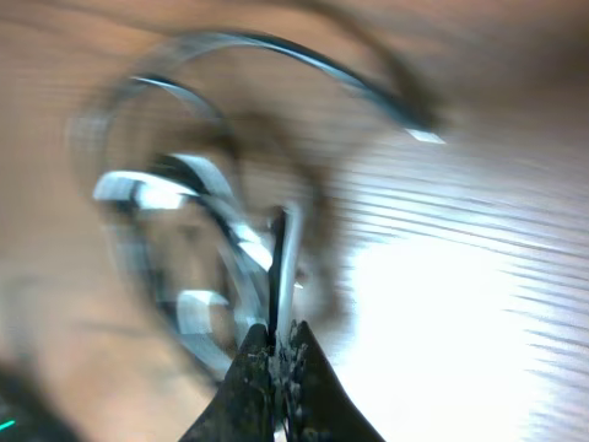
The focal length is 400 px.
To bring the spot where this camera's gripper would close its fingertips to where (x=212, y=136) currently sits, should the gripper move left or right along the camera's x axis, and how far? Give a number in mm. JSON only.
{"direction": "left", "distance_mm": 32}

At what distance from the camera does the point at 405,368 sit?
169 millimetres

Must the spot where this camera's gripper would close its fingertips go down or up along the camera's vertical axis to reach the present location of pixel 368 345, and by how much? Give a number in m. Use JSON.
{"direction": "down", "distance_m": 0.020}

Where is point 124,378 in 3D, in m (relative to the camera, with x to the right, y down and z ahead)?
(-0.137, 0.127, 0.313)

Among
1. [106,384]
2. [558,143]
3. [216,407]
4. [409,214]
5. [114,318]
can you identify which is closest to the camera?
[216,407]

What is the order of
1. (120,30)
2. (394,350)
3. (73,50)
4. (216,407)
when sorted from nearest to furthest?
(216,407)
(394,350)
(120,30)
(73,50)

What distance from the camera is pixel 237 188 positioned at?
0.604 feet

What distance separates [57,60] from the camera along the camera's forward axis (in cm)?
22.6

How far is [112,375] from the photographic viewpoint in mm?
323

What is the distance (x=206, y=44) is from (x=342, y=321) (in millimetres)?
134

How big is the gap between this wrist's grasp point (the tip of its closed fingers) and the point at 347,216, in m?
0.079

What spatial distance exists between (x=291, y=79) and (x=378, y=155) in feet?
0.146

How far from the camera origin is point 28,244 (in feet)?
1.084

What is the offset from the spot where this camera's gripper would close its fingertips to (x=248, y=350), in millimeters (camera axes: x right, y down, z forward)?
(-3, -8, -14)

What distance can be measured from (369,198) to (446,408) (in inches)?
3.61

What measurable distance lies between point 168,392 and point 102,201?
0.471ft

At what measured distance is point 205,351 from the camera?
0.241 metres

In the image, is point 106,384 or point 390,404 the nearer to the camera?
point 390,404

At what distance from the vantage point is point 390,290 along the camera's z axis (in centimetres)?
16.1

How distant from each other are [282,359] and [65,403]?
0.440m

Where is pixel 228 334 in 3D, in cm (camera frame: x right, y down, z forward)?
(-3.7, 6.4, 22.3)

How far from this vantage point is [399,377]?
0.172 m

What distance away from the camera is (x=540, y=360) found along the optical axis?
140mm

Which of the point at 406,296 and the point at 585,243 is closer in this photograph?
the point at 585,243

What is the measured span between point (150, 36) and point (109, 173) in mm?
89

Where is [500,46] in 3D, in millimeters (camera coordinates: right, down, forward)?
(59, -50, 117)
